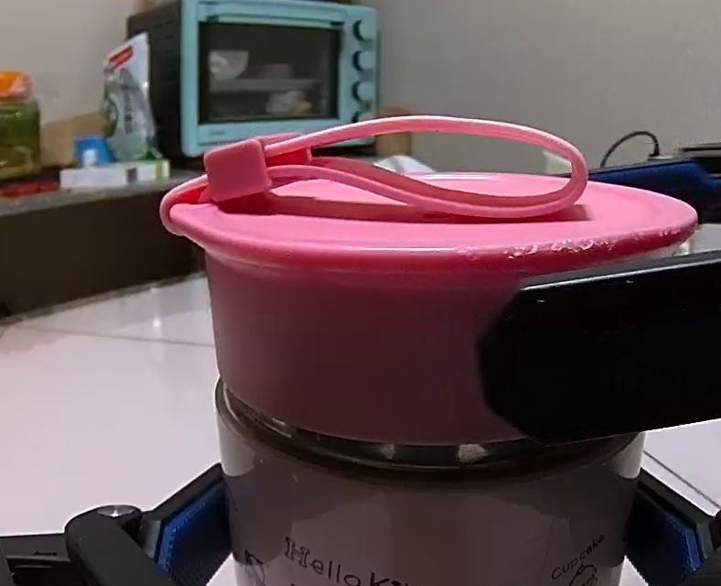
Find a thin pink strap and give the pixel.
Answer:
[425,167]

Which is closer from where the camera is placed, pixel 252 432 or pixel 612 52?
pixel 252 432

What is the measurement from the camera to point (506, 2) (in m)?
1.145

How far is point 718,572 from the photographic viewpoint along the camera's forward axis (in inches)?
2.95

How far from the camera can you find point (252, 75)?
121.9 centimetres

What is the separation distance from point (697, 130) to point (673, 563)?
102.2 cm

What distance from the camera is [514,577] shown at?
9.0 cm

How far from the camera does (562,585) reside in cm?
9.4

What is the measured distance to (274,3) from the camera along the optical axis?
1.169m

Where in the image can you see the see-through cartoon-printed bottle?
(425,573)

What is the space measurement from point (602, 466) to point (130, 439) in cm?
28.8

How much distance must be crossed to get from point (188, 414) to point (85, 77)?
1099 millimetres

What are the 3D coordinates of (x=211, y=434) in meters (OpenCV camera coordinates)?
(-0.076, 0.071, 0.337)

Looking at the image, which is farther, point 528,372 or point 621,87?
point 621,87

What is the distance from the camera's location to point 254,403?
9.7 centimetres

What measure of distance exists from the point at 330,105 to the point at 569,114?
1.560ft

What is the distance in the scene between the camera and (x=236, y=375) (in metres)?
0.099

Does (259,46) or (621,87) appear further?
(259,46)

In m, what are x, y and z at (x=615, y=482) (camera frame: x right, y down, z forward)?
(0.038, 0.028, 0.095)
